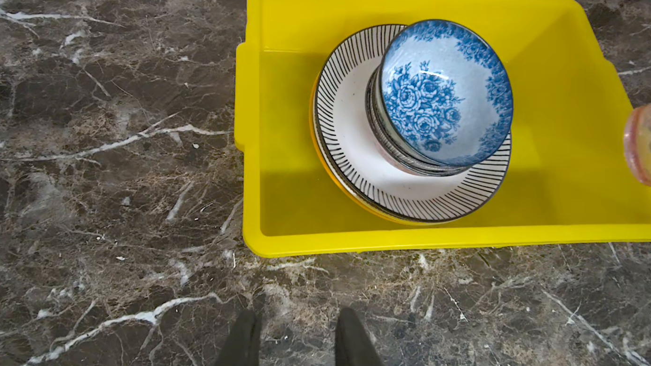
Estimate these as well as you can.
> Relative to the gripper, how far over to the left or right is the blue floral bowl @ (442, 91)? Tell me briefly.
14.2 centimeters to the right, more or less.
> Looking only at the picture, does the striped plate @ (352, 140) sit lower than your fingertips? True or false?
False.
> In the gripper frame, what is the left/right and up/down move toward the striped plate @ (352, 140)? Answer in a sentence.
It's 6.0 centimeters to the right and 5.2 centimeters down in the gripper's frame.
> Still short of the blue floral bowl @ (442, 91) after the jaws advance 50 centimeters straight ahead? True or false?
False.
